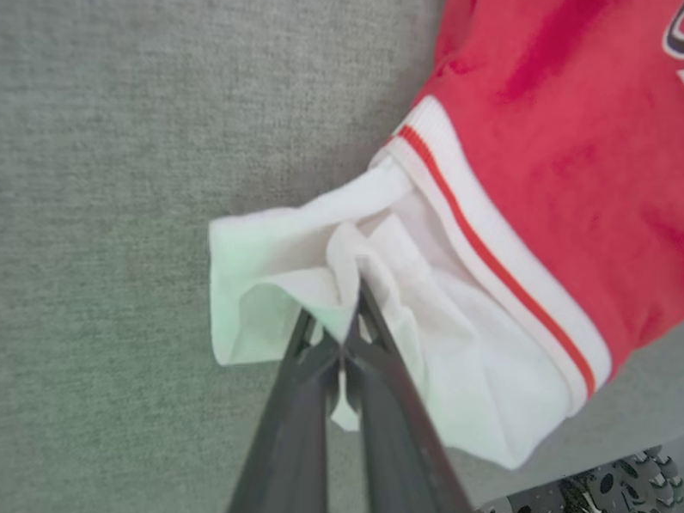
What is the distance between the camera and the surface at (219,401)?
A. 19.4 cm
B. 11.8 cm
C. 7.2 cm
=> B
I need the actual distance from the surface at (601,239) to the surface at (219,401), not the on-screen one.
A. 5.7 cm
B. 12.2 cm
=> B
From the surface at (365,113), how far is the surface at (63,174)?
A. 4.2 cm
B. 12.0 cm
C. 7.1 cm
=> C
